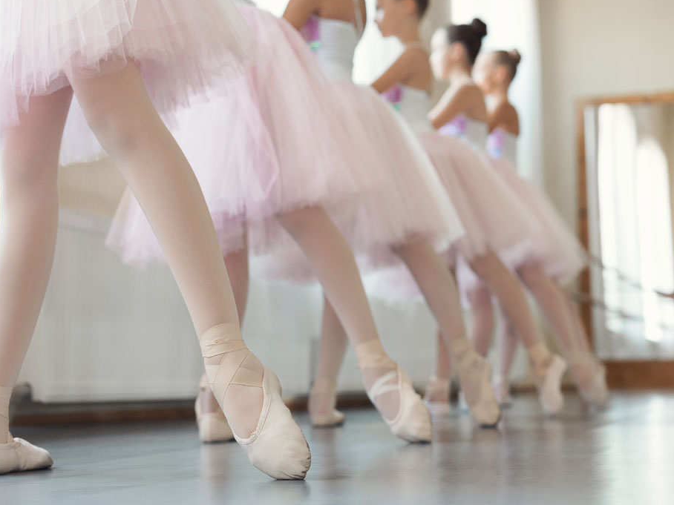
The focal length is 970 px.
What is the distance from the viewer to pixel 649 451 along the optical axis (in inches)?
54.5

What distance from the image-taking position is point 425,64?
9.16ft

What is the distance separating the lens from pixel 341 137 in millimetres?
1804

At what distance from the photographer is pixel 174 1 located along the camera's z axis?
115 cm

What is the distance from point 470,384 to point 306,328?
4.75ft

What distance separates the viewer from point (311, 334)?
3.54 metres

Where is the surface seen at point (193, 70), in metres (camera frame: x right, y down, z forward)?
(-0.18, -0.23, 1.22)

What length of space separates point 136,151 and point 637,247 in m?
5.98

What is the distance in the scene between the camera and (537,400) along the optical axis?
4.28 meters

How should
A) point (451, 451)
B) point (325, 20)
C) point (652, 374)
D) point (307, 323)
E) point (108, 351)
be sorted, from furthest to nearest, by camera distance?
point (652, 374), point (307, 323), point (108, 351), point (325, 20), point (451, 451)

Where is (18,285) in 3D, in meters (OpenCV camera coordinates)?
(-0.39, 0.04, 1.21)

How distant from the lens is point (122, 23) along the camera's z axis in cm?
108

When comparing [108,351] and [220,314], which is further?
[108,351]

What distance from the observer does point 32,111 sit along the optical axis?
123 centimetres

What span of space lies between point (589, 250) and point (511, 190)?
3.66 m

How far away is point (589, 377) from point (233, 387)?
227 cm

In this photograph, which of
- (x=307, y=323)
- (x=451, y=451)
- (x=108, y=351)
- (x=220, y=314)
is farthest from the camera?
(x=307, y=323)

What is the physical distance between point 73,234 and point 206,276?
60.7 inches

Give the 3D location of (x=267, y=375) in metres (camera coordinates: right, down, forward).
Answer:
(-0.08, 0.14, 1.07)

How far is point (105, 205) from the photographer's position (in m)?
2.90

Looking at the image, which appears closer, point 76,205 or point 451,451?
point 451,451

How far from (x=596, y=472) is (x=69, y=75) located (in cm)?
74

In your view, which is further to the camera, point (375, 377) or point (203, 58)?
point (375, 377)
